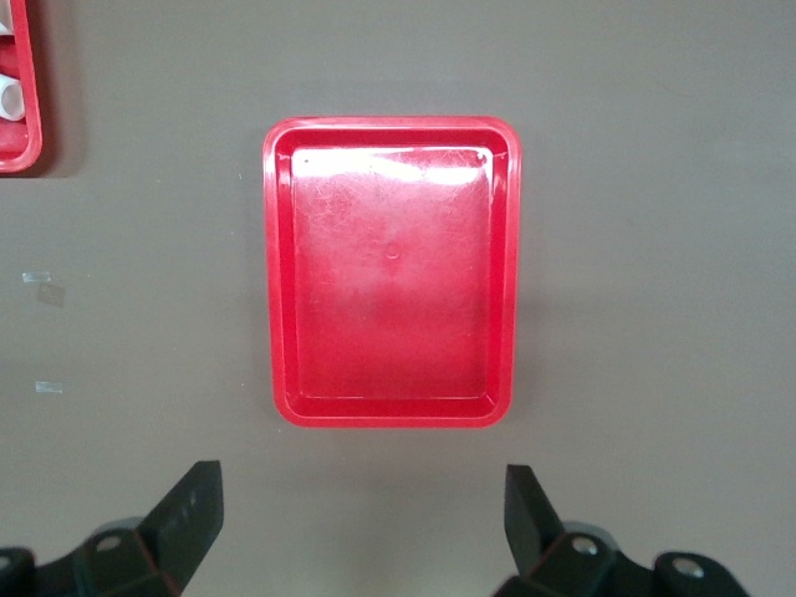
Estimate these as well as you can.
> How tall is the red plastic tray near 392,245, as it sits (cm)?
3.1 cm
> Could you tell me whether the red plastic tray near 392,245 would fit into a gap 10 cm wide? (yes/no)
no
